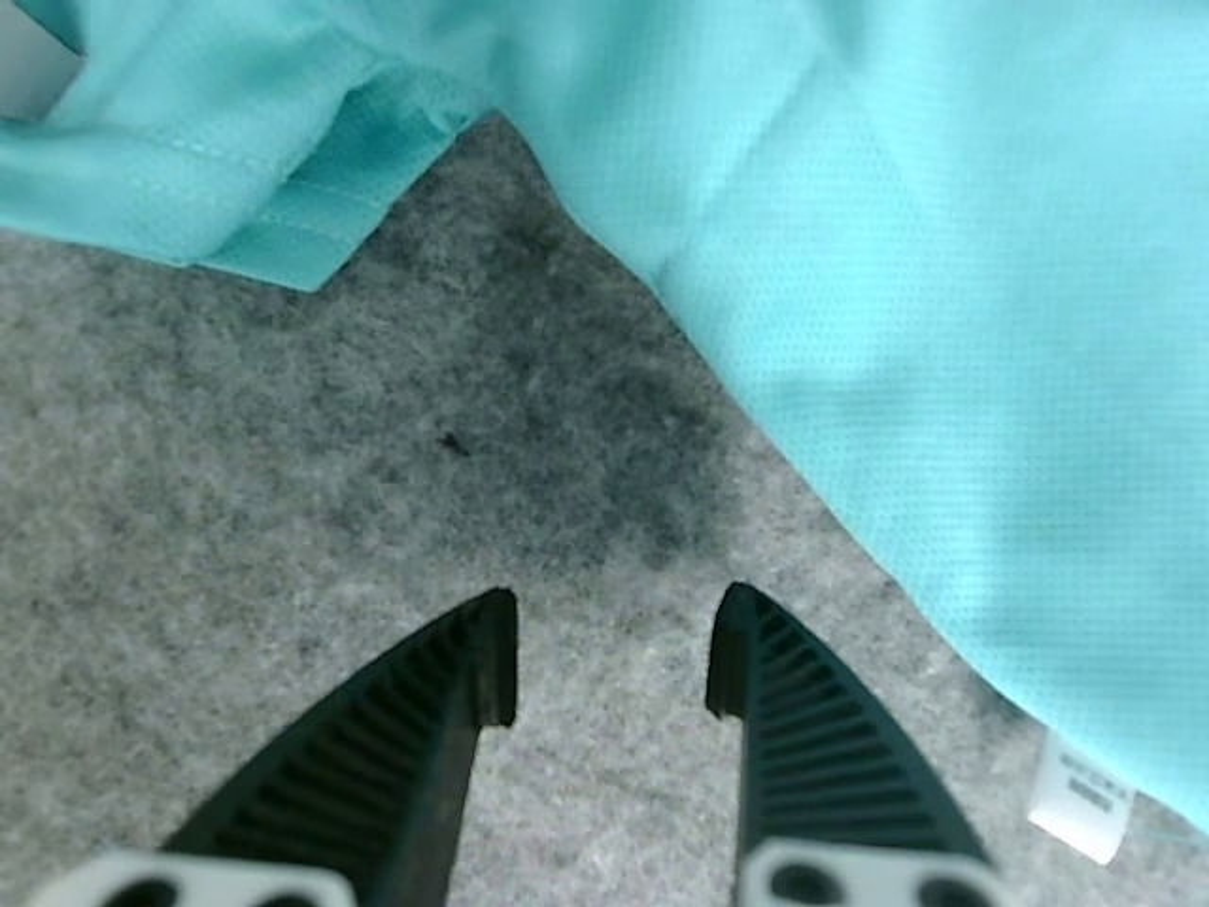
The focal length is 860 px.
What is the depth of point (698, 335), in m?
0.136
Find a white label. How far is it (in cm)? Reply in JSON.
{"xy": [1081, 796], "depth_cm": 14.5}
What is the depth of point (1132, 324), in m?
0.138
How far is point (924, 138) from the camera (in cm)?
13.6
